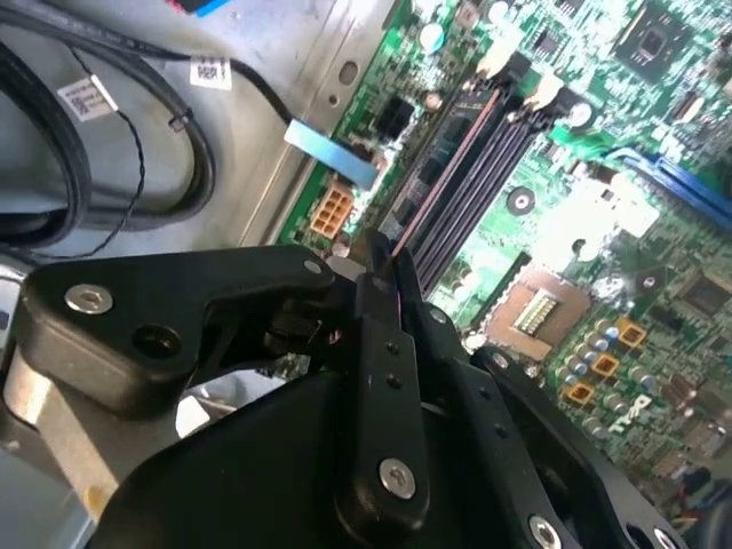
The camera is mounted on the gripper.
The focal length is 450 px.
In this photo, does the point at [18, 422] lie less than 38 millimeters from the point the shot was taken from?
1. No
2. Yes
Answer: 1.
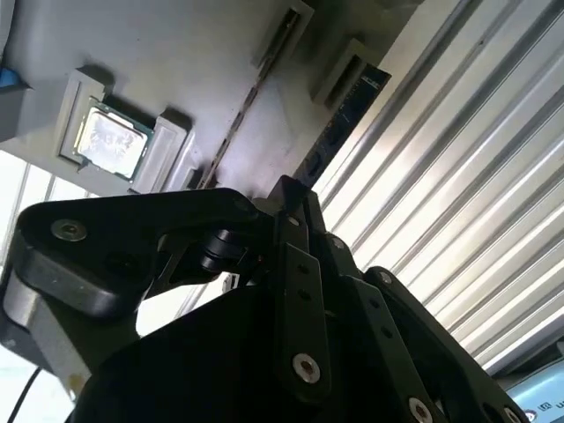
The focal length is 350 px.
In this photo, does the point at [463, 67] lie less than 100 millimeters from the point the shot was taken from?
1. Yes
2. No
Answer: 2.
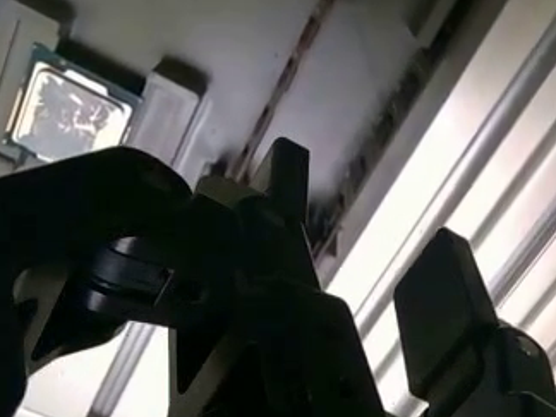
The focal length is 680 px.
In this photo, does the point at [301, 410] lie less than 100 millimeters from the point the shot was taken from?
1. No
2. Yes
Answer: 2.
